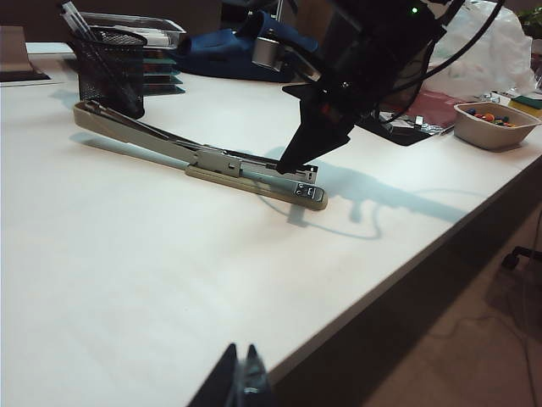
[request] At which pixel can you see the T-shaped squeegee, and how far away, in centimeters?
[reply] can't see any T-shaped squeegee
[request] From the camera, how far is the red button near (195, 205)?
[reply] not in the image
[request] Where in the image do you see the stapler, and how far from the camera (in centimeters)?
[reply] (212, 161), 41.9 cm
